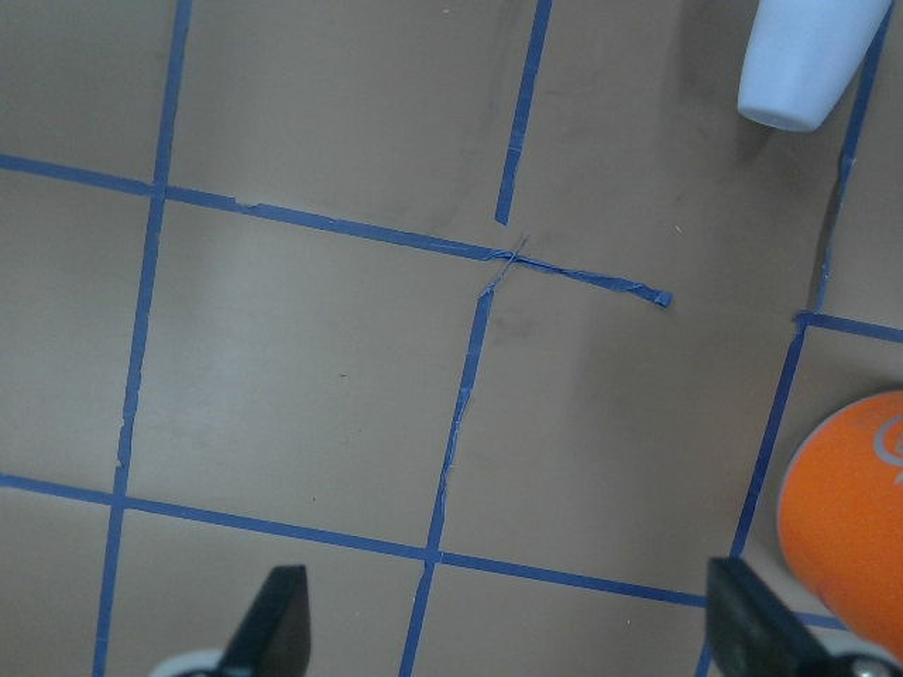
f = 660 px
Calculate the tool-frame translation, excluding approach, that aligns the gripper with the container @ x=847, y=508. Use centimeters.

24 cm right, then 8 cm down

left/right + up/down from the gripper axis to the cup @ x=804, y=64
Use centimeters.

21 cm right, then 21 cm up

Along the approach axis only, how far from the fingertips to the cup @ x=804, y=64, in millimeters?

about 276 mm

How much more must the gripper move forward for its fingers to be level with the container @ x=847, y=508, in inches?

about 10 in

